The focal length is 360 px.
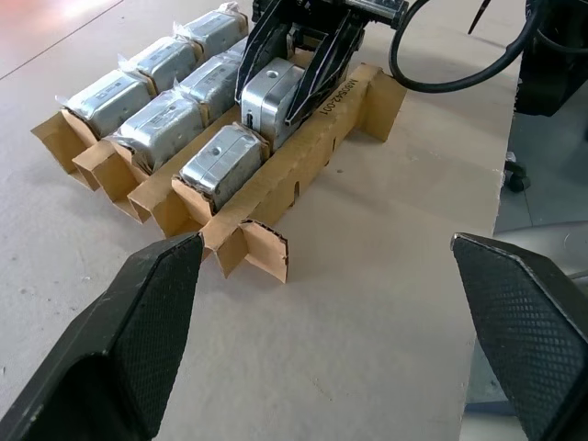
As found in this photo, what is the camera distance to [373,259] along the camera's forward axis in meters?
0.20

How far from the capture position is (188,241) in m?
0.09

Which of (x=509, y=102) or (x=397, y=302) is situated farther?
(x=509, y=102)

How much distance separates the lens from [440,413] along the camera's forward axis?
0.529ft

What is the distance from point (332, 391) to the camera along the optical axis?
16.3cm

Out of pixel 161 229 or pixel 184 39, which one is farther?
pixel 184 39

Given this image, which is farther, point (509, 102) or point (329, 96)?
point (509, 102)

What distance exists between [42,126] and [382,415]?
0.764 ft

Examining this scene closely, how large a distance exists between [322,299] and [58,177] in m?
0.17

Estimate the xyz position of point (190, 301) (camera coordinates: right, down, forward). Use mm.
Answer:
(-26, 20, 90)

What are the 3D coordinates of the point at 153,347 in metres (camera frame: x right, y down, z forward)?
(-0.027, 0.024, 0.069)

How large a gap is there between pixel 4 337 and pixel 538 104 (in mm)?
1014

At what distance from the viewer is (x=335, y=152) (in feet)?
0.82

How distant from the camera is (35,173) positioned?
21.8 centimetres

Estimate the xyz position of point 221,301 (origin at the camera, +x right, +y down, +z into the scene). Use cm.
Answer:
(-3.7, 4.0, 18.4)

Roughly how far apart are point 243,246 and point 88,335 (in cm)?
12.8

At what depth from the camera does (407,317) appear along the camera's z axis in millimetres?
185

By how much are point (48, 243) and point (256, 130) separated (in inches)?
5.07

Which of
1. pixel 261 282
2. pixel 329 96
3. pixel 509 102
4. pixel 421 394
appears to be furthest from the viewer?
pixel 509 102

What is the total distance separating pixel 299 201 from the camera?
22.4 centimetres

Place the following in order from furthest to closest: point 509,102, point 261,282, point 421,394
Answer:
1. point 509,102
2. point 261,282
3. point 421,394

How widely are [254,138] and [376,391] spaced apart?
0.457ft

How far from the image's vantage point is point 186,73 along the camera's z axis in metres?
0.24
